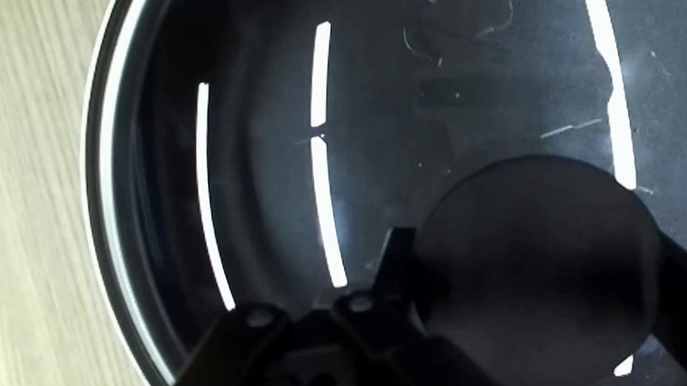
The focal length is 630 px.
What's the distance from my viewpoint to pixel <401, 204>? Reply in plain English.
In this image, the depth of pixel <401, 204> is roughly 0.257 metres.
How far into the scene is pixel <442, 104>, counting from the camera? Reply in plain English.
In camera coordinates, pixel <442, 104> has a depth of 0.248 metres.
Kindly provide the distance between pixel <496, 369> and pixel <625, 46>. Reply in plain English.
The estimated distance from pixel <625, 46> to pixel <496, 369> is 0.152 metres.
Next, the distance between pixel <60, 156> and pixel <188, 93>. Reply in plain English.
Straight-line distance, pixel <60, 156> to pixel <188, 93>: 0.077 metres.
